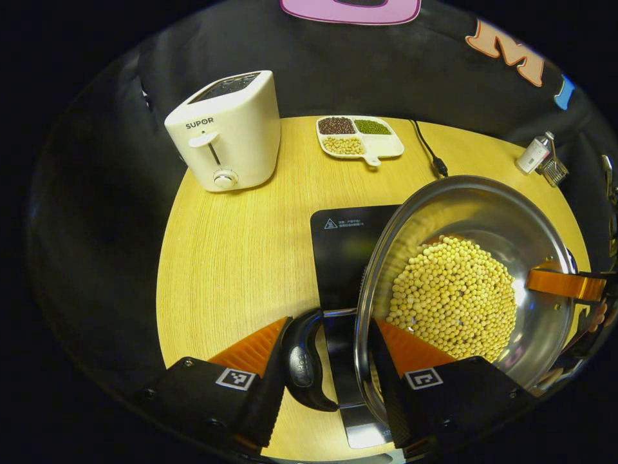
Prompt: Need depth of pixel (390, 381) from the camera.
Response: 0.063 m

Prompt: I'd like the distance from the camera to pixel (324, 82).
Response: 0.336 m

Prompt: Tell me which of pixel (275, 294) and pixel (442, 180) is more distant from the lens.
Response: pixel (275, 294)

